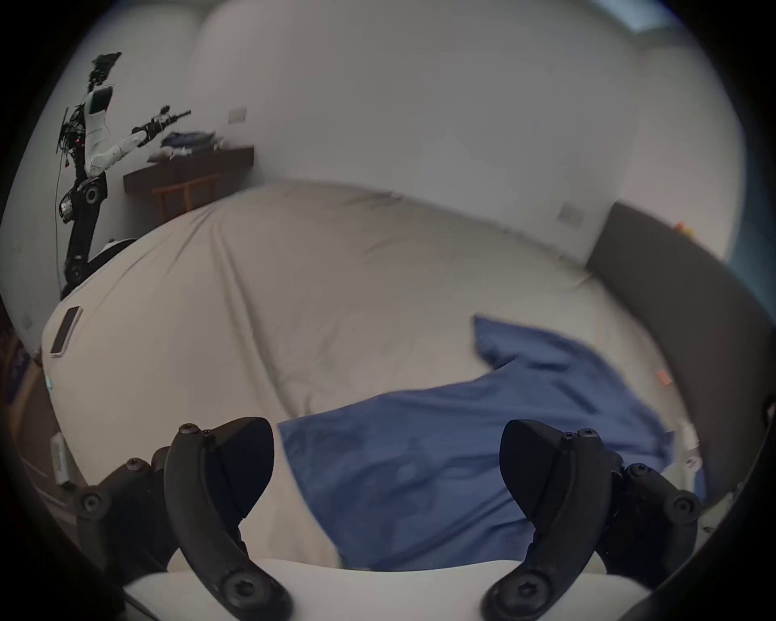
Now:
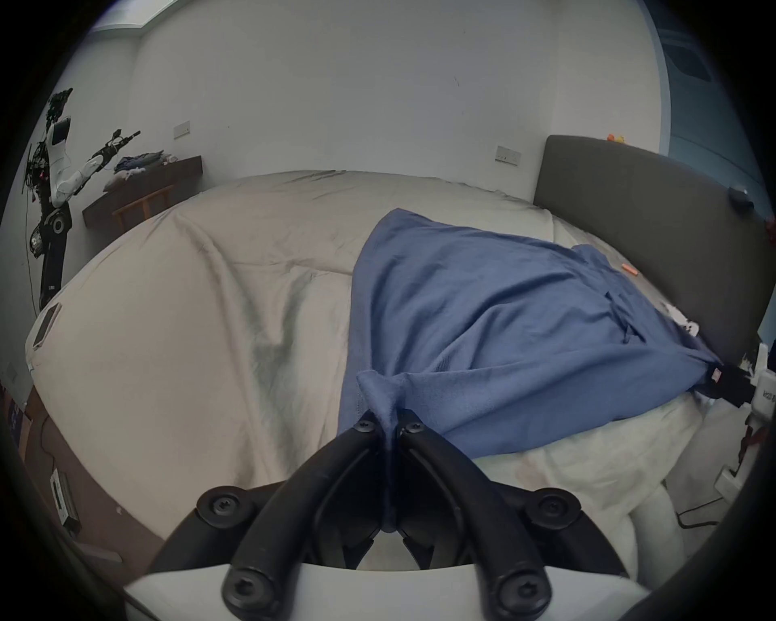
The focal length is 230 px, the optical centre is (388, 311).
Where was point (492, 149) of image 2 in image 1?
[557, 204]
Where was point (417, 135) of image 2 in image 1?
[484, 174]
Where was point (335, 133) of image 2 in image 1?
[399, 154]
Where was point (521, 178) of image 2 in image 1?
[579, 239]
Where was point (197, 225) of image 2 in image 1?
[236, 261]
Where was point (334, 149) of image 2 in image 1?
[394, 171]
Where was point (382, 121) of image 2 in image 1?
[451, 151]
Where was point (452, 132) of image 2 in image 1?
[521, 178]
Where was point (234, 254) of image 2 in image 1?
[277, 350]
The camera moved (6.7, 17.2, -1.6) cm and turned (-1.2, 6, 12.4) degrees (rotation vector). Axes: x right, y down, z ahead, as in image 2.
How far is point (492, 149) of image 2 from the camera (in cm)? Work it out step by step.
In image 1: (557, 204)
Lens distortion: too large to triangulate
Depth ≈ 106.8 cm
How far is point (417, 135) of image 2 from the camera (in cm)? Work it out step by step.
In image 1: (484, 174)
Lens distortion: too large to triangulate
Depth ≈ 104.2 cm
